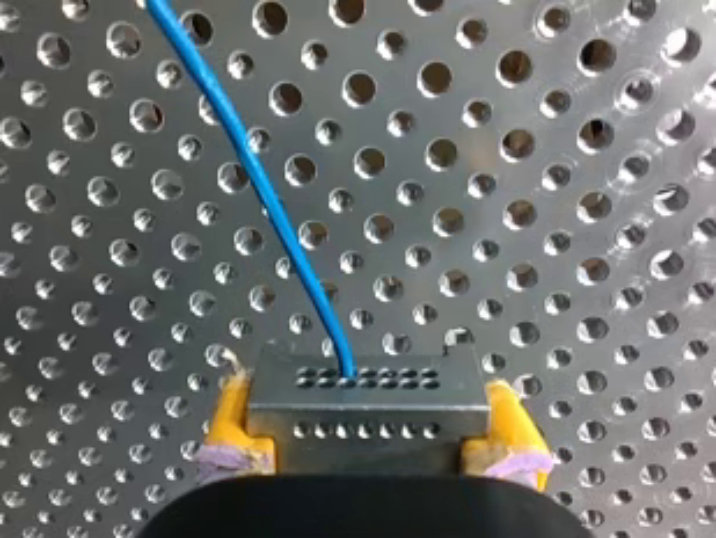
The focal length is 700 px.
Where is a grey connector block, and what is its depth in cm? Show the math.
Position in the image: (385, 423)
Edges: (249, 409), (487, 412)
Apparent size = sqrt((487 - 249)**2 + (412 - 409)**2) = 238 px
True size ~ 4.0 cm
Distance from the camera = focal length * true size / apparent size = 700 * 4.0 / 238 = 11.8 cm
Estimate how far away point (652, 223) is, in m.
0.19
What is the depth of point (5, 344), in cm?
23.7
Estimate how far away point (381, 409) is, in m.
0.12
